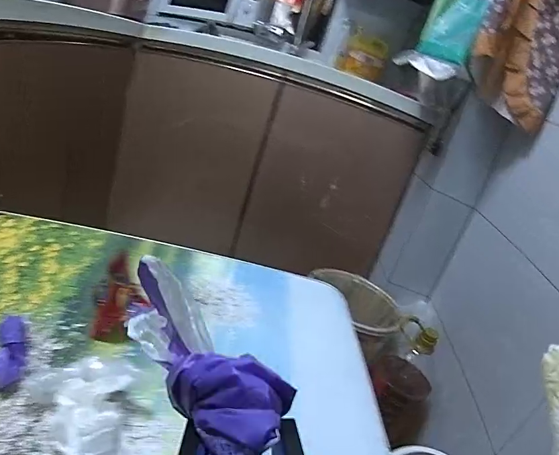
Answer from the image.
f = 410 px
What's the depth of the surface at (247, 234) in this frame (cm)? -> 132.9 centimeters
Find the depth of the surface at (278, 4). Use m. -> 1.592 meters
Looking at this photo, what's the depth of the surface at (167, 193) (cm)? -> 129.3 centimeters
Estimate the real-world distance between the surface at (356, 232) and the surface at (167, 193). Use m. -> 0.614 meters
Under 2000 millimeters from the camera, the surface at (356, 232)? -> yes
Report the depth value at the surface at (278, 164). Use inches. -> 49.0 inches
